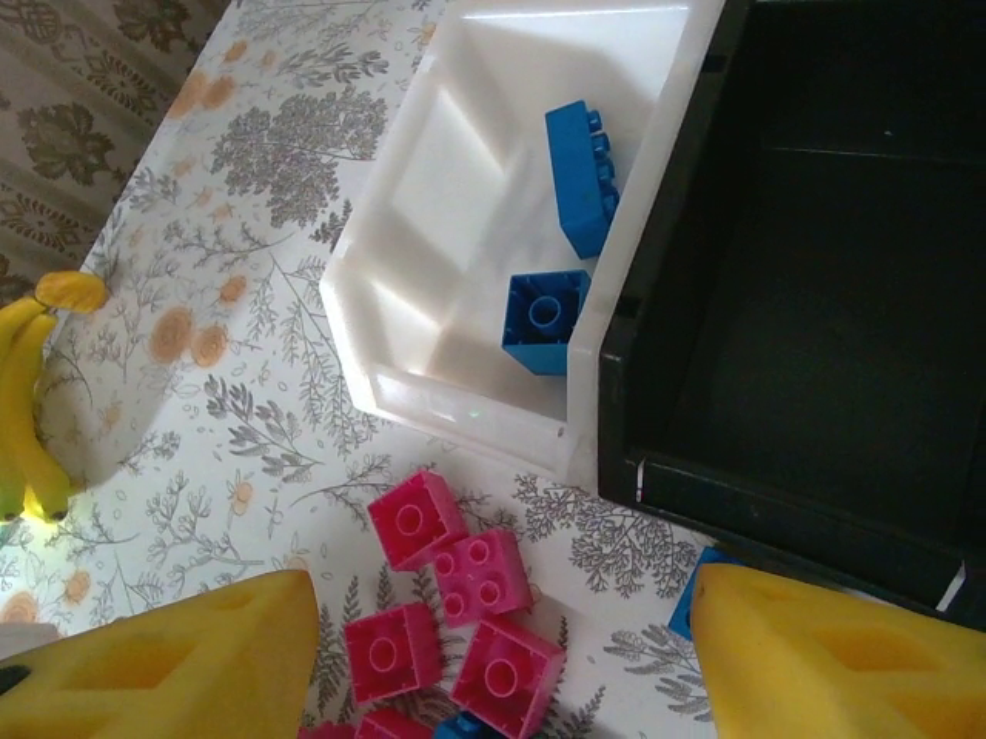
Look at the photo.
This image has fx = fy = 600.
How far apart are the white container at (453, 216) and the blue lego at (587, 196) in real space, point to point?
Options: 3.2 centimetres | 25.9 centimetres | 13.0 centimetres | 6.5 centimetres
6.5 centimetres

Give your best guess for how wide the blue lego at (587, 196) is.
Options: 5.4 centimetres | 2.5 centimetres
2.5 centimetres

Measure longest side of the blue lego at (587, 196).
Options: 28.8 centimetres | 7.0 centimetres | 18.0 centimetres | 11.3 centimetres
7.0 centimetres

